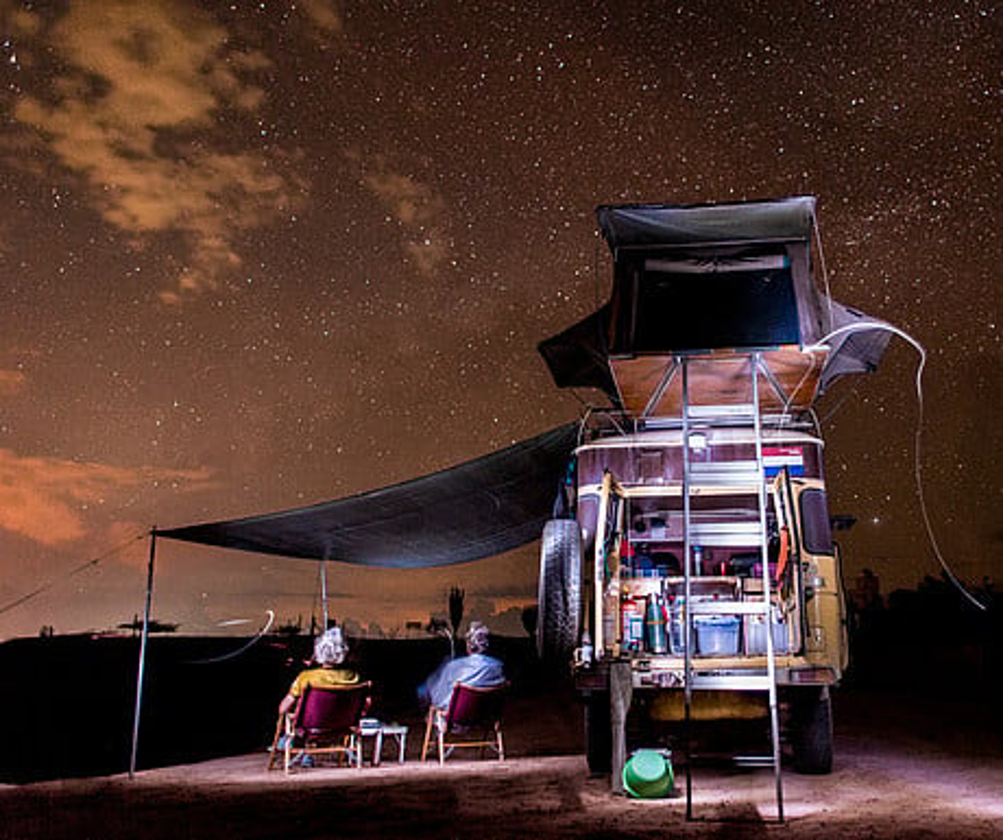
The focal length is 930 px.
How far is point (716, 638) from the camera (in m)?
6.523
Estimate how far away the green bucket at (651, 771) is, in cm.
553.1
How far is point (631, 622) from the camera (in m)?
6.566
